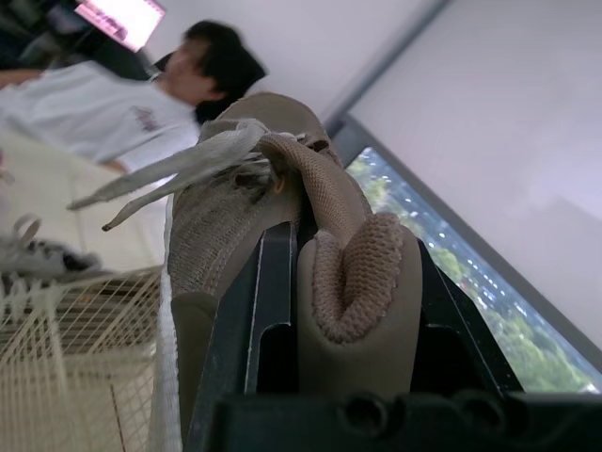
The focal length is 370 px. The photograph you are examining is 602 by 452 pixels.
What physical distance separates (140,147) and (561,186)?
1.07 m

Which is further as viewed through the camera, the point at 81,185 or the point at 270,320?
the point at 81,185

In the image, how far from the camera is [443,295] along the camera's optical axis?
0.213 feet

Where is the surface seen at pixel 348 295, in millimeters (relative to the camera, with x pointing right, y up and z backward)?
(8, -12, -63)

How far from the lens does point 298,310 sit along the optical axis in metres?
0.06

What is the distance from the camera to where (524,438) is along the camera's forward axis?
44 millimetres

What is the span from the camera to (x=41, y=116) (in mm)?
862

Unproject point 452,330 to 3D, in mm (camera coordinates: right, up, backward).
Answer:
(25, -17, -60)

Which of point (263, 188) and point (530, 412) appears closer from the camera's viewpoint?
point (530, 412)

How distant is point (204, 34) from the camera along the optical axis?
3.062 ft

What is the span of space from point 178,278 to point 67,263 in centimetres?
39.0

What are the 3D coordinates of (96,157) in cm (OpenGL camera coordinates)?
(-49.1, 16.1, -88.6)

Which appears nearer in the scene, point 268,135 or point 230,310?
point 230,310

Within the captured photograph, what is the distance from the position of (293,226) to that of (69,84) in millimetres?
1045

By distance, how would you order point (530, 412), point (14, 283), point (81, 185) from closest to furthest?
point (530, 412), point (14, 283), point (81, 185)

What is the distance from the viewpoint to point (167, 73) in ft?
3.18

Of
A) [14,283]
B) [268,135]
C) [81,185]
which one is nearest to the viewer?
[268,135]

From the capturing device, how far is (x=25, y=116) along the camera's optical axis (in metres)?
0.85

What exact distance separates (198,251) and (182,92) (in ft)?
3.19

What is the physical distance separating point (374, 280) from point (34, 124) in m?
1.04

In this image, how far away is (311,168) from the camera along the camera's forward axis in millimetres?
95

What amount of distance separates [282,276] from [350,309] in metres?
0.01

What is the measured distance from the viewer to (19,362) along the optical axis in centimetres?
31.2
